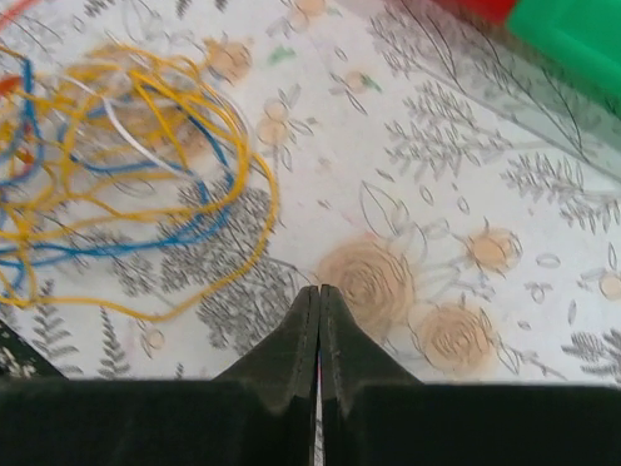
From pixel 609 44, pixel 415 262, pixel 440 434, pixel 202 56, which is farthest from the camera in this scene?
pixel 202 56

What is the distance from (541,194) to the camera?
195mm

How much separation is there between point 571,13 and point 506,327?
0.379 ft

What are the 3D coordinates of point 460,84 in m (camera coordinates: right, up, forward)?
(0.063, 0.062, 0.204)

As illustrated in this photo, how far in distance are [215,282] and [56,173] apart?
91 millimetres

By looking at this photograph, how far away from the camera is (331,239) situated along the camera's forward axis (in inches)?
8.09

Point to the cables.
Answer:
(87, 168)

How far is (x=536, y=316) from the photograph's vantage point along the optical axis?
0.191 metres

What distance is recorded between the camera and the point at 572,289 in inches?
7.47

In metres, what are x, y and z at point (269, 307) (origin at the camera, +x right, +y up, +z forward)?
(-0.017, -0.031, 0.206)

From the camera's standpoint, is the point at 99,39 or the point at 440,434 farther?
the point at 99,39

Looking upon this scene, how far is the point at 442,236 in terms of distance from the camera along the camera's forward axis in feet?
0.653

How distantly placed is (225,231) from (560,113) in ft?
0.483

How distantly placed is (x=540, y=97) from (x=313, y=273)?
0.119 m

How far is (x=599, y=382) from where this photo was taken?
0.611ft

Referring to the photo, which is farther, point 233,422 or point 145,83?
point 145,83

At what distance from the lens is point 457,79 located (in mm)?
205

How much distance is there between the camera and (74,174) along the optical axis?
0.225 metres
